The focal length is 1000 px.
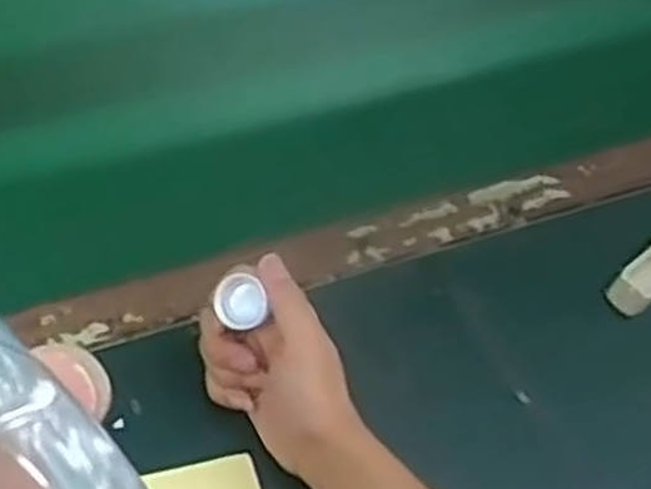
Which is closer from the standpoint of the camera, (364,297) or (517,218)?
(364,297)

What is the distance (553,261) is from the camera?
727mm

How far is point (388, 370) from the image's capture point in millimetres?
706

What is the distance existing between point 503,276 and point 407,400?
0.352ft

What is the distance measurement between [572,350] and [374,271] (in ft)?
0.461

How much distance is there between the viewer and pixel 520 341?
70.6 centimetres

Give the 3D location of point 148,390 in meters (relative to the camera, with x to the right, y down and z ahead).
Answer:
(-0.113, 0.094, 0.630)

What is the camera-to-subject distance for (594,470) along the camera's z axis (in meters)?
0.680

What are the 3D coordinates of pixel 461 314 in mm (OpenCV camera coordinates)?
(90, 48, 707)

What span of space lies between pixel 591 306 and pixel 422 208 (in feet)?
0.446

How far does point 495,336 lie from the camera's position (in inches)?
27.65

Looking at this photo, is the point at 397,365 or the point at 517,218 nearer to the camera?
the point at 397,365

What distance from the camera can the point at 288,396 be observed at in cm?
57.7

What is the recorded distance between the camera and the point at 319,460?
57.6 centimetres

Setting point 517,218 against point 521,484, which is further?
point 517,218

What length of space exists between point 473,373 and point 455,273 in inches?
2.70

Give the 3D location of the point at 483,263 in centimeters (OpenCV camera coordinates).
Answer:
(10.4, 1.4, 70.9)

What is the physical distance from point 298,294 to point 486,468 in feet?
0.614

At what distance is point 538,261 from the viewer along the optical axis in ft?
2.374

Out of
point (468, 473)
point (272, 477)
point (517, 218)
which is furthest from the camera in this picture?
point (517, 218)

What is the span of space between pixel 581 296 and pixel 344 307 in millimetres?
160

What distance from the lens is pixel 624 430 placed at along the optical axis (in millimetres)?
697

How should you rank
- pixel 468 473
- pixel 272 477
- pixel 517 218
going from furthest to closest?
pixel 517 218
pixel 468 473
pixel 272 477
